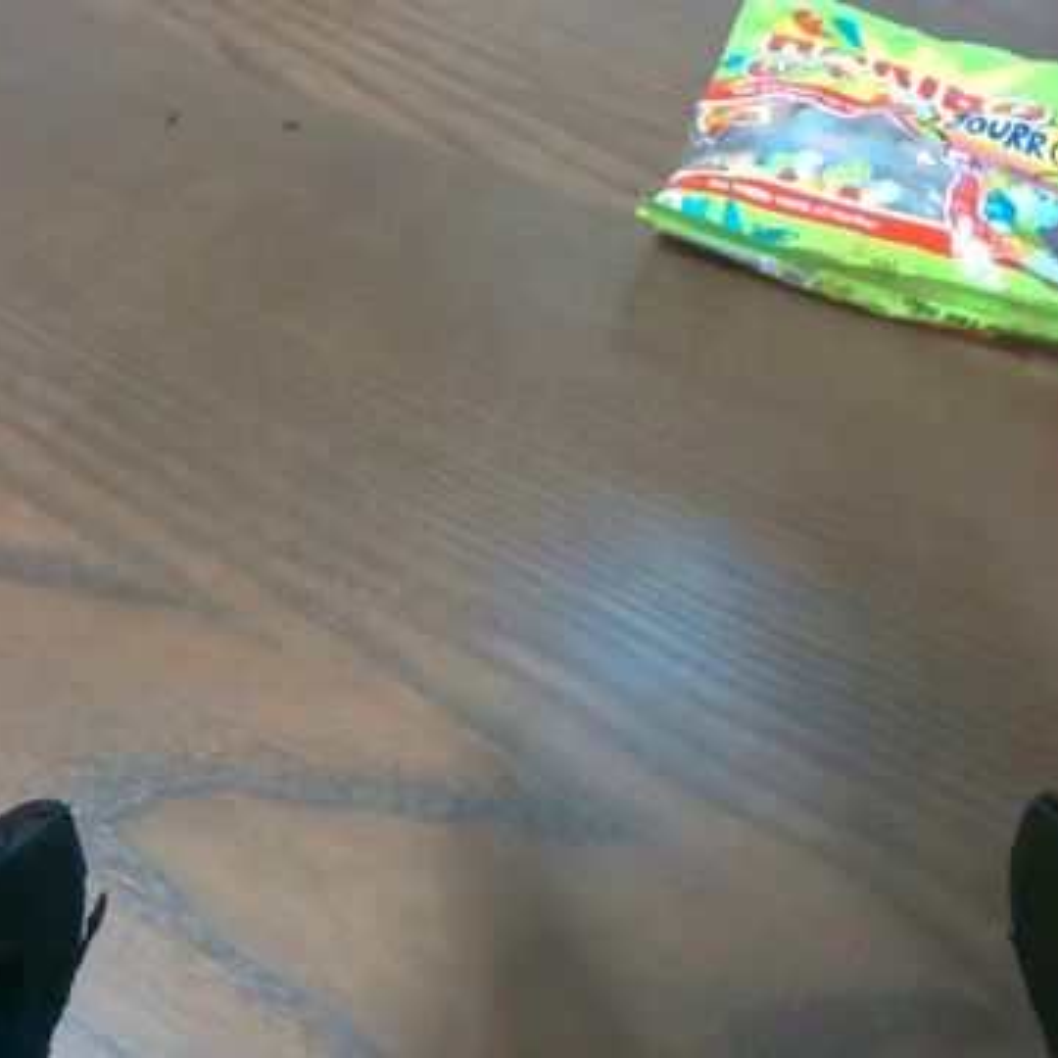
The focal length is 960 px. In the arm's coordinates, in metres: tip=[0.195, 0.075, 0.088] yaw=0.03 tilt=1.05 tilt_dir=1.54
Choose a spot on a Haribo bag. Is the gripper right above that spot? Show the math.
Haribo bag: pixel (891, 148)
Going straight down, the gripper lands at: (476, 1025)
Error right in the image ~ 0.121 m
Error up in the image ~ 0.249 m
Image right, in the arm's axes = (cos(yaw), sin(yaw)) = (cos(0.03), sin(0.03)) = (1.000, 0.030)
Image up, in the arm's axes = (-sin(yaw), cos(yaw)) = (-0.030, 1.000)
Move = error right * image right + error up * image up = 0.121 * (1.000, 0.030) + 0.249 * (-0.030, 1.000) = (0.114, 0.253) m
New position = tip + move = (0.195, 0.075) + (0.114, 0.253) = (0.309, 0.328) m
Distance to move = sqrt(0.114**2 + 0.253**2) = 0.277 m
Lined up (within 0.02 m)? 0.277 >= 0.02, so no
